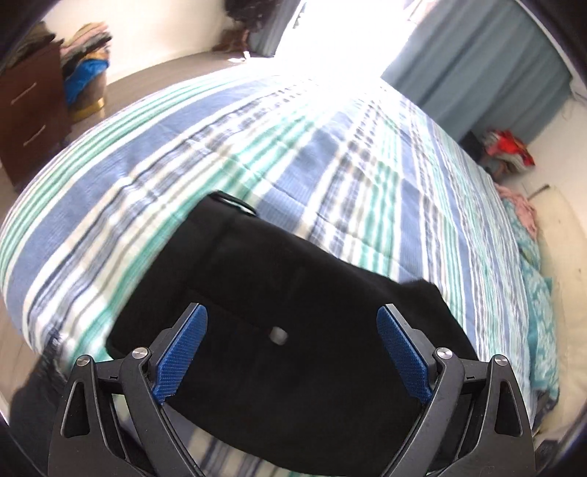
### Is a striped bed in the frame? Reply YES or NO.
YES

### Where in the image do you see the black pants, and how far from the camera (in mm)?
(x=293, y=293), 167 mm

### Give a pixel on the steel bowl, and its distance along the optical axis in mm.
The camera can't see the steel bowl from here.

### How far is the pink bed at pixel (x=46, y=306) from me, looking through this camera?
This photo doesn't show any pink bed.

### Is pixel (x=312, y=79) further away from the camera than pixel (x=261, y=154)? Reply YES or NO.
YES

### Locate a small metal button and estimate the distance from the camera (mm).
(x=278, y=336), 155 mm

